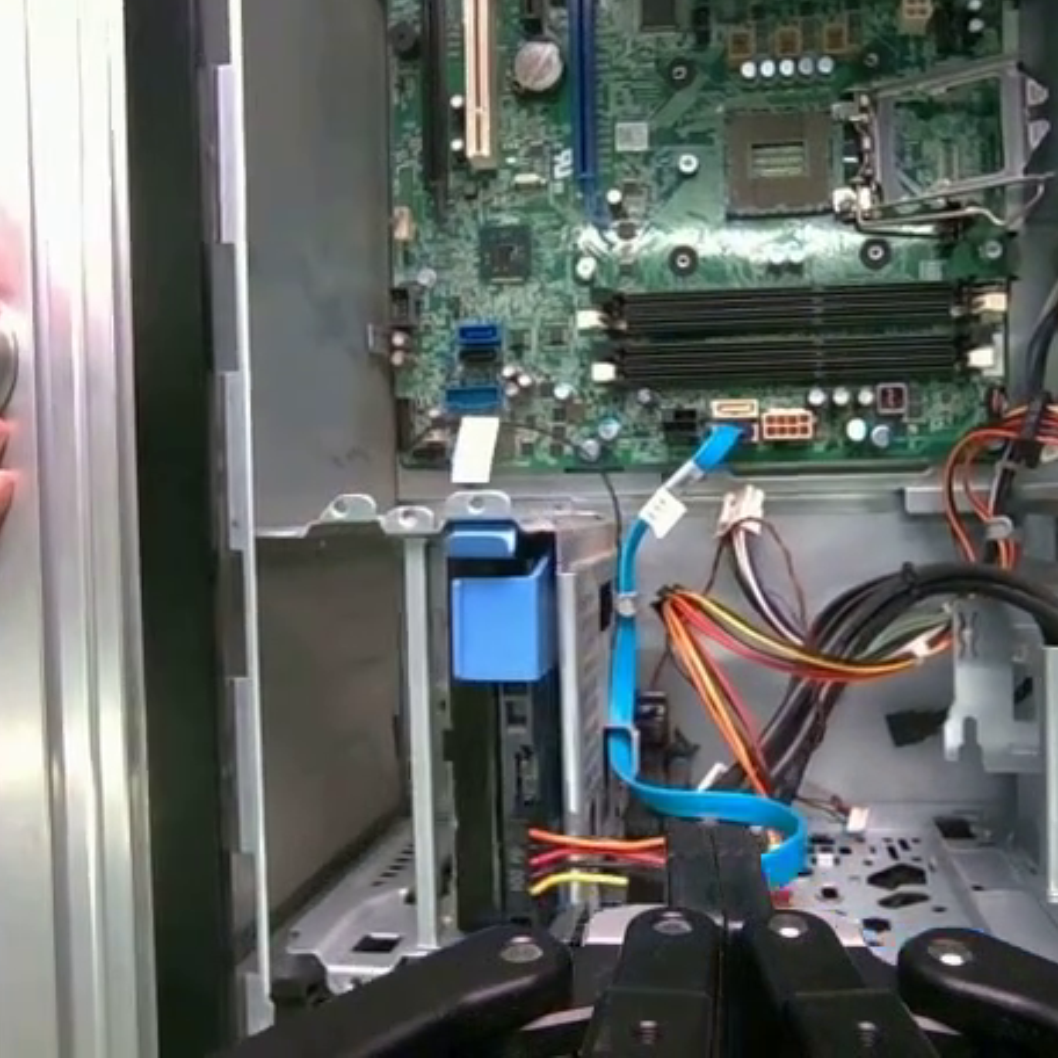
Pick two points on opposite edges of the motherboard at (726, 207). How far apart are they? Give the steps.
Actual size ~ 24.4 cm
Edges: (395, 207), (1015, 207)
Apparent size = 1015 - 395 = 620 px
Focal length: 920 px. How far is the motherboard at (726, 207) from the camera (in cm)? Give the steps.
Distance from the camera = focal length * actual size / apparent size = 920 * 24.4 / 620 = 36.2 cm
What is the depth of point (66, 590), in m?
0.42
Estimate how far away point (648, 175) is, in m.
0.37
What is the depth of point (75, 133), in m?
0.41
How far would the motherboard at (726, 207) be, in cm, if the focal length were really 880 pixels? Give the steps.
Distance from the camera = focal length * actual size / apparent size = 880 * 24.4 / 620 = 34.6 cm
